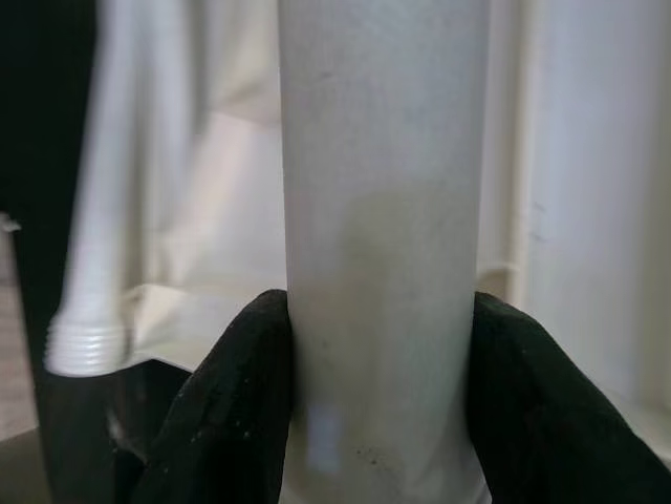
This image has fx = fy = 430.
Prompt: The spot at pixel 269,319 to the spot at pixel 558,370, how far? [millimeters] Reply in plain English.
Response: Around 49mm, point to point.

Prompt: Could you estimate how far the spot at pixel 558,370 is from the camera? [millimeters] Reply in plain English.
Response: Roughly 64mm from the viewpoint.

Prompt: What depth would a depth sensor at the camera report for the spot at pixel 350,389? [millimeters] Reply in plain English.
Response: 73mm or so.

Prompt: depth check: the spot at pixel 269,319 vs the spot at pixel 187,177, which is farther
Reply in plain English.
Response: Looks like the spot at pixel 187,177.

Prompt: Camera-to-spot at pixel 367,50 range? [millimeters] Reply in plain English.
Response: It's roughly 63mm from the lens.

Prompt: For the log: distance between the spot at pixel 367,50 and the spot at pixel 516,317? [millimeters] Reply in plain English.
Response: Around 51mm, point to point.

